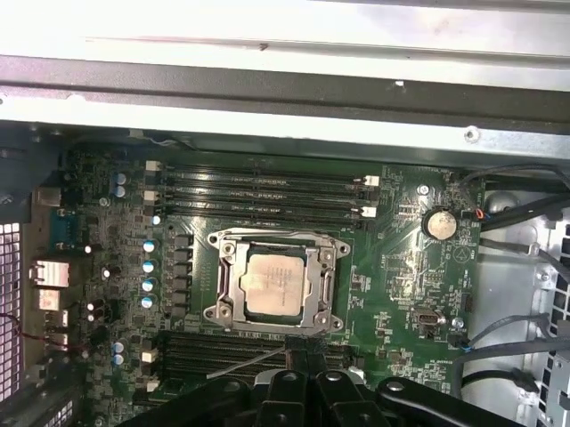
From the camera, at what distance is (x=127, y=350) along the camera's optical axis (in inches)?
10.64

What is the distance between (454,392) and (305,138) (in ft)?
0.82

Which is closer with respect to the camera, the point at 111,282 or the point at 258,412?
the point at 258,412

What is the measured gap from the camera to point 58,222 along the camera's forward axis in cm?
25.4

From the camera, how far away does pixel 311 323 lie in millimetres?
256

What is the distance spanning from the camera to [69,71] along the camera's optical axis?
10.4 centimetres

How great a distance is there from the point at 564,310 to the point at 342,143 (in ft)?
0.83

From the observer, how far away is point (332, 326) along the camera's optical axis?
26.3 cm

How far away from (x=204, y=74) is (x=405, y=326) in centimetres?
23.2

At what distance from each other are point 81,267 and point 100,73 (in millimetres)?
192

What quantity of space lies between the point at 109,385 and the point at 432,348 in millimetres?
252

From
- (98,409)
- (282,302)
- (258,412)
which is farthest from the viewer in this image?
(98,409)

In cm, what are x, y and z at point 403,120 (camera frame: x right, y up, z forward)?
(3.4, 2.8, 10.2)

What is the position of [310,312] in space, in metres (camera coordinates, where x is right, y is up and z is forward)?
(0.018, -0.069, 0.256)

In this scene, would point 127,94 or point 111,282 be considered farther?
point 111,282

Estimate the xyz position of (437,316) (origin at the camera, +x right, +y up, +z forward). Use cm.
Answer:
(10.8, -6.9, 24.7)

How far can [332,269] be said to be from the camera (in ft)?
0.84

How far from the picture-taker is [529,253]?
0.875ft

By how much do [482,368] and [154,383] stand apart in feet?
0.82

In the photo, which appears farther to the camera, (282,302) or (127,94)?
(282,302)

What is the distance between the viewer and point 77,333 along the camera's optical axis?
0.27 m

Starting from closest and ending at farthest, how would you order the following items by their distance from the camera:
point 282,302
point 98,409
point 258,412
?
point 258,412, point 282,302, point 98,409

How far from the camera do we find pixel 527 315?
0.27m
